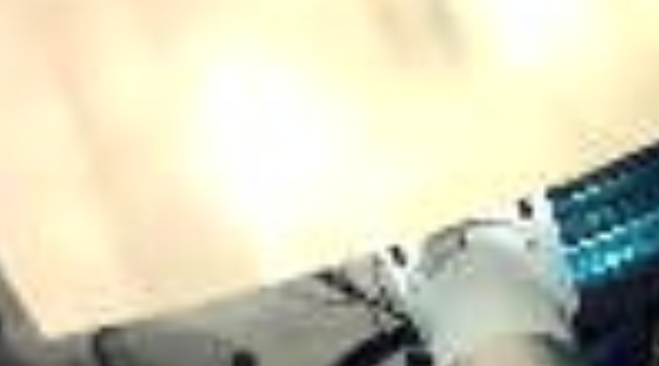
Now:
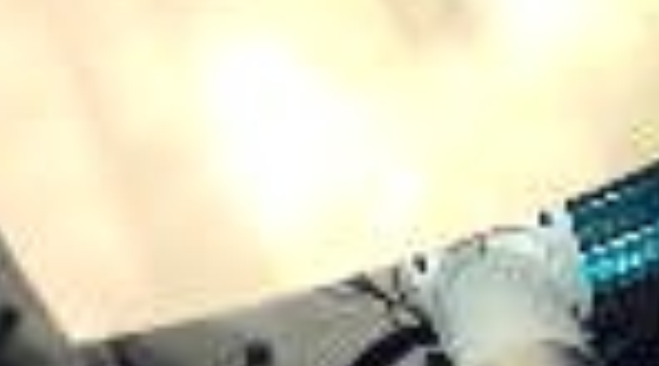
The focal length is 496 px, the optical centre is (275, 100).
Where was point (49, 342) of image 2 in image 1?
[32, 350]
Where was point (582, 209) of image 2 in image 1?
[564, 201]
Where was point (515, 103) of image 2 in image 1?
[493, 91]
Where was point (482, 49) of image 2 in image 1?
[459, 37]
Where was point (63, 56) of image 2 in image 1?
[41, 44]
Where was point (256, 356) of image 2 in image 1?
[242, 365]
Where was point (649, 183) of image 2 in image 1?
[632, 174]
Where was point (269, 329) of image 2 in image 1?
[256, 338]
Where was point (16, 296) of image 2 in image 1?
out of view
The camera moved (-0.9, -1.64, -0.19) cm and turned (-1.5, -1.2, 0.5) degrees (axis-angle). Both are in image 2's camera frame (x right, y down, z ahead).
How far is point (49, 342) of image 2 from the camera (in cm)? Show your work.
Match in image 1: (32, 350)
Lens distortion: too large to triangulate
Depth ≈ 143.9 cm
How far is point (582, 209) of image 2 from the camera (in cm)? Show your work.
Match in image 1: (564, 201)
Lens distortion: too large to triangulate
Depth ≈ 35.6 cm
